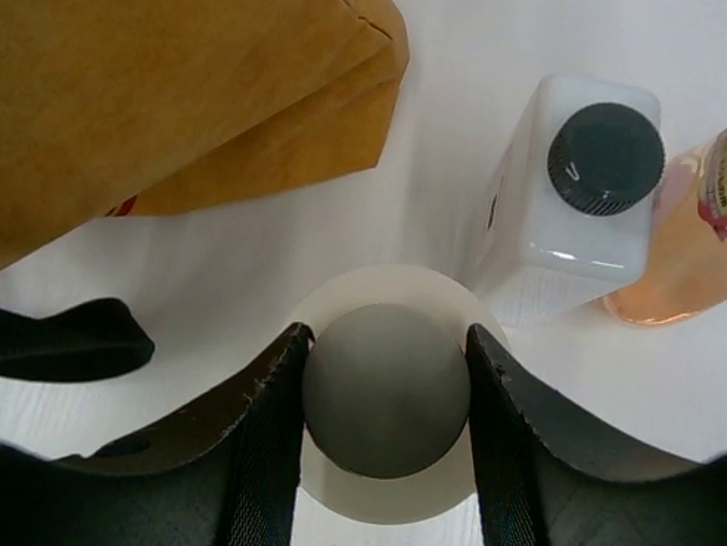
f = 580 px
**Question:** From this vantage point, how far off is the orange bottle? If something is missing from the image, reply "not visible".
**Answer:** The orange bottle has a depth from the camera of 198mm.

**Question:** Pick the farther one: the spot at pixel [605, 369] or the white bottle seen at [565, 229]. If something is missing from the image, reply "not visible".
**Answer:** Of the spot at pixel [605, 369] and the white bottle seen at [565, 229], the one farther from the camera is the spot at pixel [605, 369].

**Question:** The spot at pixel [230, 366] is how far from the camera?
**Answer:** The spot at pixel [230, 366] appears at a camera distance of 345mm.

